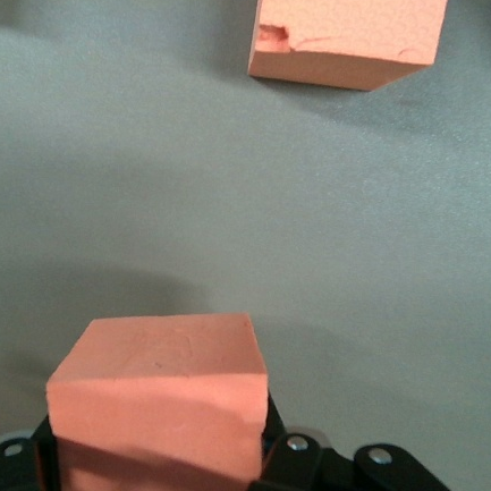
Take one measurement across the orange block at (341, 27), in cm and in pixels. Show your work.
True size ≈ 5.9 cm
Edges: (255, 27), (440, 27)
Size in pixels = 440 - 255 = 185 px
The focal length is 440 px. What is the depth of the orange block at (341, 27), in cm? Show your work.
Depth = focal length * true size / size in pixels = 440 * 5.9 / 185 = 14.0 cm
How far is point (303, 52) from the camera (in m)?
0.147
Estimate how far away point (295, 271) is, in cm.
22.0
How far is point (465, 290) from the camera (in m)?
0.215
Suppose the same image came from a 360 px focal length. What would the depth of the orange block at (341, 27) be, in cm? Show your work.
Depth = focal length * true size / size in pixels = 360 * 5.9 / 185 = 11.5 cm
